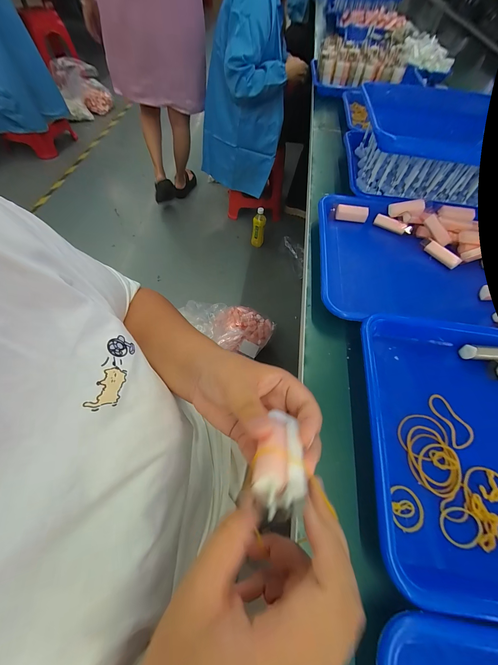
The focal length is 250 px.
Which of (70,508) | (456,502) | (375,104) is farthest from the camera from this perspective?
(375,104)

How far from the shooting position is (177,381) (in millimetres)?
286

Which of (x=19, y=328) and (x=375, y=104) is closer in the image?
(x=19, y=328)

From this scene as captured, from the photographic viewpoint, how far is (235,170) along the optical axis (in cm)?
134.0

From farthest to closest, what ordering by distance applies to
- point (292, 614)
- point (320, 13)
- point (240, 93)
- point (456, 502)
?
point (320, 13) → point (240, 93) → point (456, 502) → point (292, 614)

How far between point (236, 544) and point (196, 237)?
5.737ft

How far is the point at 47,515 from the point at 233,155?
1500 mm

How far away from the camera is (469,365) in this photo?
284 mm

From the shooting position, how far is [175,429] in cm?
25.8

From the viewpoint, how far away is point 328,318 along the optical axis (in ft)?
1.036

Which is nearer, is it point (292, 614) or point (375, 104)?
point (292, 614)

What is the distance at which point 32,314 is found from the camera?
0.176 m

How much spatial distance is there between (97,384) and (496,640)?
33.3cm

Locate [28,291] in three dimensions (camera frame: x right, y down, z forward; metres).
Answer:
(-0.156, -0.029, 0.175)

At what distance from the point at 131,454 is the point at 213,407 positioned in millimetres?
79

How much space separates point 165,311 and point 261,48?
1.172m

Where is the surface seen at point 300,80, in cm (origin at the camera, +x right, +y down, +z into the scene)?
(20.6, -100.4, 98.3)

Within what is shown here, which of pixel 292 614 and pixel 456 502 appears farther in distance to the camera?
pixel 456 502

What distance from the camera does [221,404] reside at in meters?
0.234

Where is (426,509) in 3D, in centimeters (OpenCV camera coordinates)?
(15.7, 15.6, 21.8)

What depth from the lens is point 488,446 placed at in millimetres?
246

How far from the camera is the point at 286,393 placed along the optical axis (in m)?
0.226

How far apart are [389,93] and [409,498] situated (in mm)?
661
